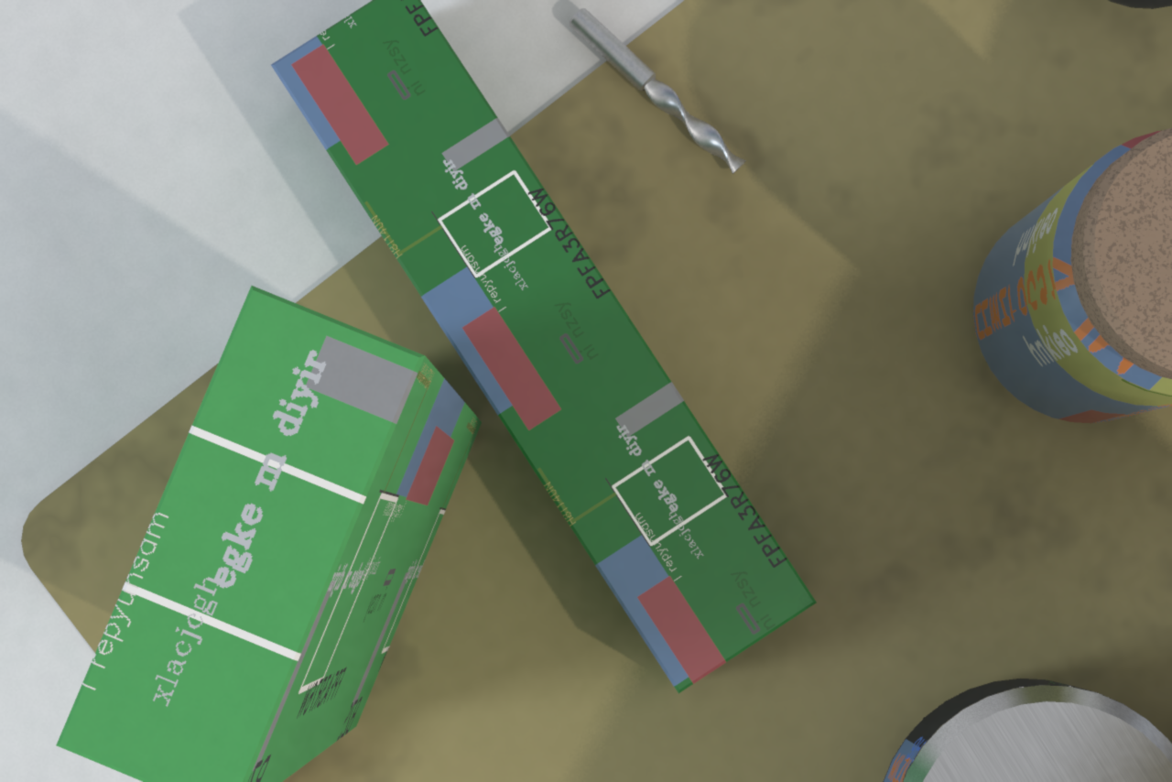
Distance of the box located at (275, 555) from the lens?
13.9 inches

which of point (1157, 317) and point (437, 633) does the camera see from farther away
point (437, 633)

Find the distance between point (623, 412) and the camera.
19.9 inches

